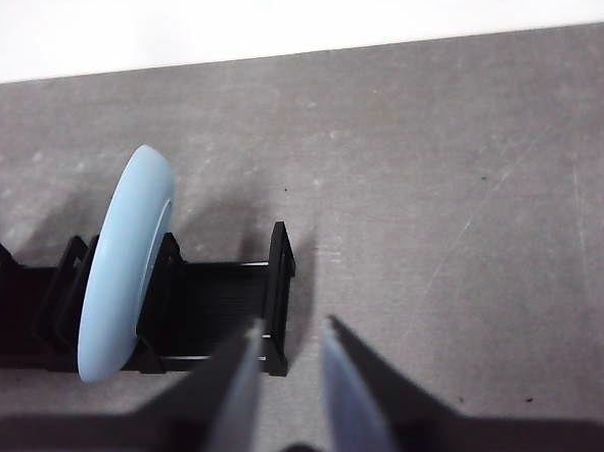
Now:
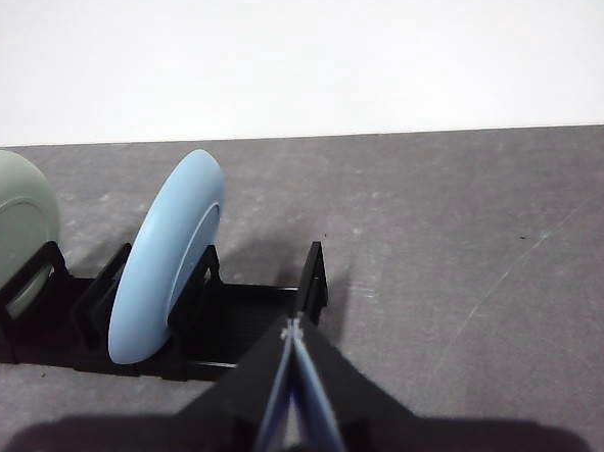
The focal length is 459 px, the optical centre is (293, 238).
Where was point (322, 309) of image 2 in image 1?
[291, 280]
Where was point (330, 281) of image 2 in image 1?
[296, 246]
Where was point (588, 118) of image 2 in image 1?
[550, 20]
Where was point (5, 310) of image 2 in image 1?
out of view
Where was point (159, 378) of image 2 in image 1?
[137, 372]
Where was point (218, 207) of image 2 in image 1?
[170, 203]
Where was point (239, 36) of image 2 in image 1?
out of view
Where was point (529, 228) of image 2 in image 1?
[490, 166]
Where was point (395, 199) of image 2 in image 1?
[354, 139]
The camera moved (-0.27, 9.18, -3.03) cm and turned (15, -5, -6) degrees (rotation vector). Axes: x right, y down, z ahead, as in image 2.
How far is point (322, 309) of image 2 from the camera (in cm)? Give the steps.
In image 1: (291, 280)
Lens distortion: small
Corrected for the turn = (291, 280) rotated by (-15, 5, 6) degrees = (321, 409)
Parallax in y = 409 − 309 = 100 px
Pixels from centre = 409 − 238 = 171 px
Depth = (focal length × move down − pixels from centre × move ahead) / parallax = (459 × 9.18 − 171 × (-3.03)) / 100 = (4213.62 − (-518.13)) / 100 = 4731.75 / 100 = 47.3 cm
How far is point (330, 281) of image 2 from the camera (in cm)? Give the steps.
In image 1: (296, 246)
Lens distortion: small
Corrected for the turn = (296, 246) rotated by (-15, 5, 6) degrees = (330, 372)
Parallax in y = 372 − 281 = 91 px
Pixels from centre = 372 − 238 = 134 px
Depth = (focal length × move down − pixels from centre × move ahead) / parallax = (459 × 9.18 − 134 × (-3.03)) / 91 = (4213.62 − (-406.02)) / 91 = 4619.64 / 91 = 50.8 cm
